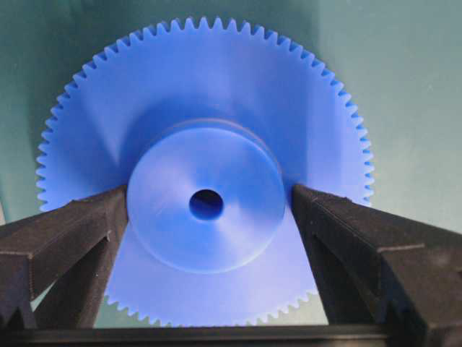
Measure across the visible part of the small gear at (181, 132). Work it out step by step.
True size ~ 12.0 cm
Edges: (116, 42), (301, 298)
Size in pixels = sqrt((301 - 116)**2 + (298 - 42)**2) = 316 px
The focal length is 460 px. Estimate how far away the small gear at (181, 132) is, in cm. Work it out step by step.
Depth = focal length * true size / size in pixels = 460 * 12.0 / 316 = 17.5 cm
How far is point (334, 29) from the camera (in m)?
0.168
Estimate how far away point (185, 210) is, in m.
0.160
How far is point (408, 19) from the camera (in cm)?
16.7
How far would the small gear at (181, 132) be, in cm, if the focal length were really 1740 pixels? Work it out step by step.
Depth = focal length * true size / size in pixels = 1740 * 12.0 / 316 = 66.1 cm
